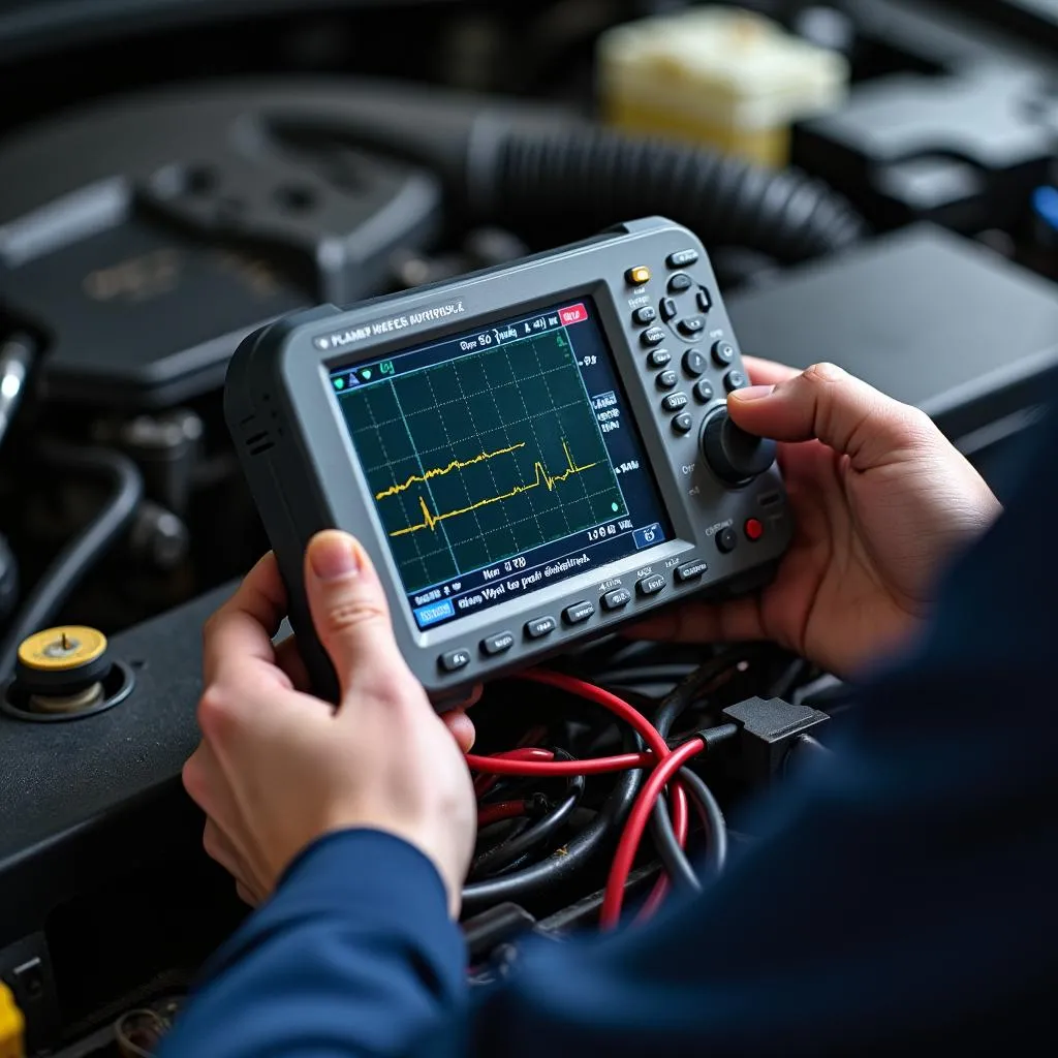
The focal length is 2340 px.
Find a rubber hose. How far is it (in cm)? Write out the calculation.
Position in the image: (665, 188)
Edges: (491, 160), (866, 226)
Size in pixels = sqrt((866 - 491)**2 + (226 - 160)**2) = 381 px
Physical size ~ 26.3 cm
Distance from the camera = focal length * physical size / size in pixels = 2340 * 26.3 / 381 = 161.5 cm
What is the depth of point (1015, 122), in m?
1.734
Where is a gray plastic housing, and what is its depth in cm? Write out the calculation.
Position in the image: (339, 489)
Edges: (241, 455), (775, 468)
Size in pixels = sqrt((775 - 241)**2 + (468 - 455)**2) = 534 px
Physical size ~ 24.3 cm
Distance from the camera = focal length * physical size / size in pixels = 2340 * 24.3 / 534 = 106.5 cm
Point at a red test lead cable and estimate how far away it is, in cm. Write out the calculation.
Position in the image: (640, 828)
Edges: (601, 925), (692, 739)
Size in pixels = sqrt((692 - 601)**2 + (925 - 739)**2) = 207 px
Physical size ~ 8.9 cm
Distance from the camera = focal length * physical size / size in pixels = 2340 * 8.9 / 207 = 100.6 cm
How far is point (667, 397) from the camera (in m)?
1.122
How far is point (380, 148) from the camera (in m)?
1.664
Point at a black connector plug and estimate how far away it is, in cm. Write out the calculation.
Position in the image: (769, 734)
Edges: (739, 763), (807, 706)
Size in pixels = sqrt((807 - 739)**2 + (763 - 706)**2) = 89 px
Physical size ~ 4.1 cm
Distance from the camera = focal length * physical size / size in pixels = 2340 * 4.1 / 89 = 107.8 cm
